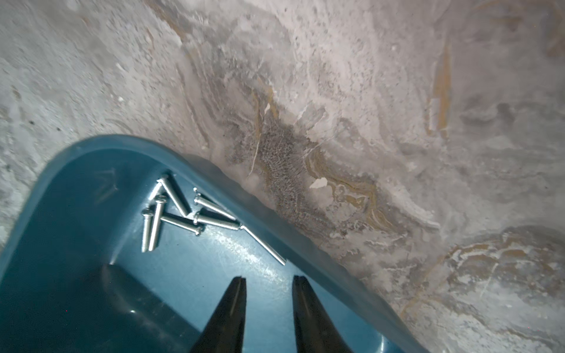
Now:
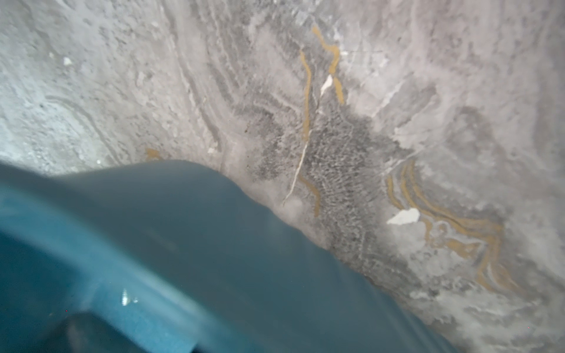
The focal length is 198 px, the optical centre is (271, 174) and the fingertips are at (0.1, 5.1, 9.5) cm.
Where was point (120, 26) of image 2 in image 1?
[153, 80]
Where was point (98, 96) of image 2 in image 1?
[137, 118]
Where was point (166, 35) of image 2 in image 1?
[179, 84]
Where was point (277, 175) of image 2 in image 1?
[242, 161]
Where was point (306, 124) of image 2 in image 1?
[258, 130]
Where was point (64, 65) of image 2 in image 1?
[119, 101]
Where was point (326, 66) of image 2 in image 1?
[266, 98]
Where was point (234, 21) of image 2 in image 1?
[216, 76]
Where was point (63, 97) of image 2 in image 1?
[116, 119]
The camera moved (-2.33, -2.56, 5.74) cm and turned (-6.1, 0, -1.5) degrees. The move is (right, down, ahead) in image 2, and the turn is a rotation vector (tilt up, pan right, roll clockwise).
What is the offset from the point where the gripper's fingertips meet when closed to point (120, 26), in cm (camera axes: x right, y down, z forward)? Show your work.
Match in image 1: (153, 80)
Lens distortion: small
With the camera's turn undone = (153, 80) rotated by (6.1, 0, 1.5) degrees = (149, 49)
Disparity in x = 149 - 120 = 29 px
Pixels from centre = 149 - 271 = -122 px
Depth = (focal length * move right - pixels from centre * move ahead) / disparity = (198 * (-2.33) - (-122) * 5.74) / 29 = (-461.34 - (-700.28)) / 29 = 238.94 / 29 = 8.2 cm
Right of the camera ≈ -6.3 cm
Down from the camera ≈ -5.7 cm
From the fingertips = (right, down, depth) - fingertips = (-6.3, -5.7, 8.2) - (0.1, 5.1, 9.5) = (-6.4, -10.8, -1.3) cm
Between the fingers? no
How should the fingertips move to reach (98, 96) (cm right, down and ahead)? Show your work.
Match in image 1: (137, 118)
Lens distortion: small
With the camera's turn undone = (137, 118) rotated by (6.1, 0, 1.5) degrees = (134, 91)
Disparity in x = 134 - 98 = 36 px
Pixels from centre = 134 - 271 = -137 px
Depth = (focal length * move right - pixels from centre * move ahead) / disparity = (198 * (-2.33) - (-137) * 5.74) / 36 = (-461.34 - (-786.38)) / 36 = 325.04 / 36 = 9.0 cm
Right of the camera ≈ -7.9 cm
Down from the camera ≈ -3.3 cm
From the fingertips = (right, down, depth) - fingertips = (-7.9, -3.3, 9.0) - (0.1, 5.1, 9.5) = (-8.0, -8.4, -0.5) cm
Between the fingers? no
